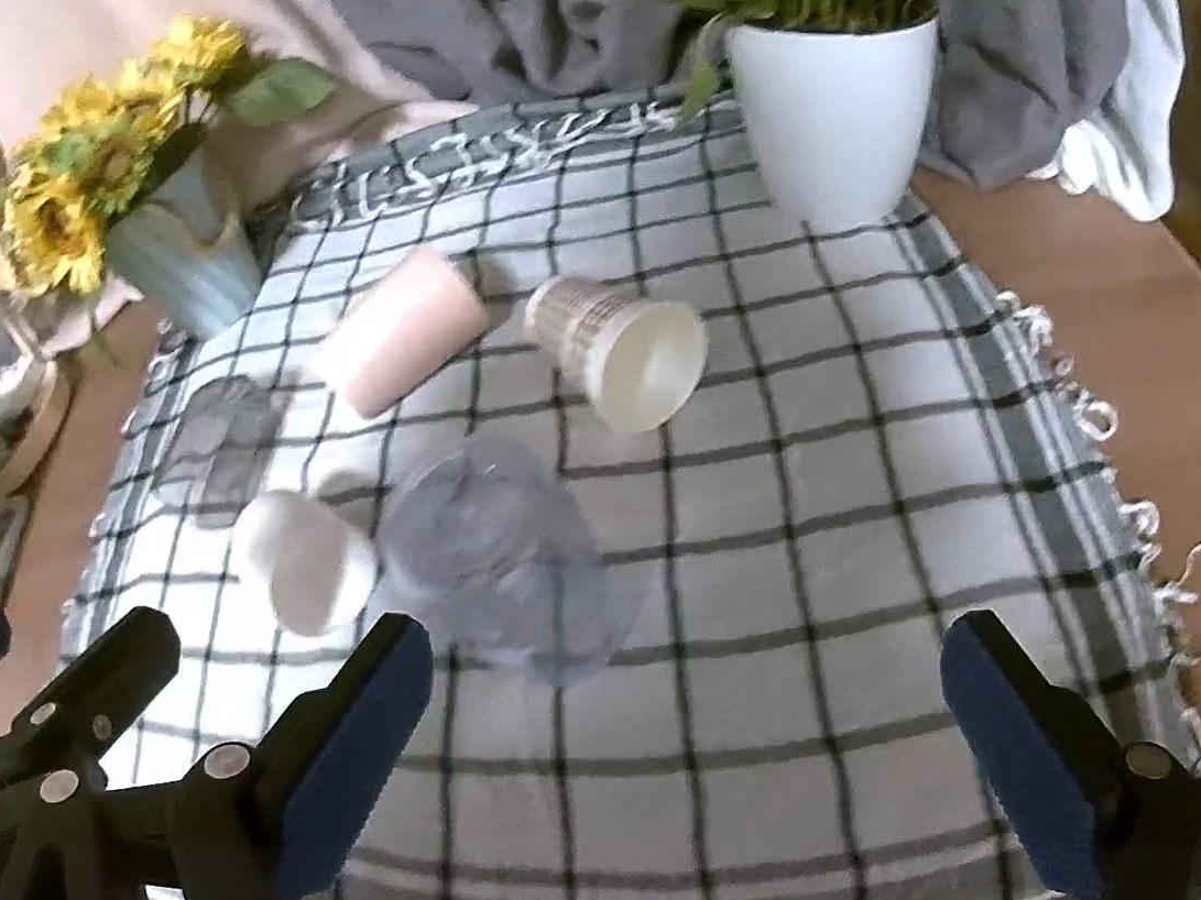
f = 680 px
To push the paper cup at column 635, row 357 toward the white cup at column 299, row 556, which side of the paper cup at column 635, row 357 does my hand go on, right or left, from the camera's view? right
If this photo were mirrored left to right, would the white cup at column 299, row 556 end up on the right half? yes
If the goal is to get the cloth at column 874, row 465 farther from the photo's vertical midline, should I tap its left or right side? left
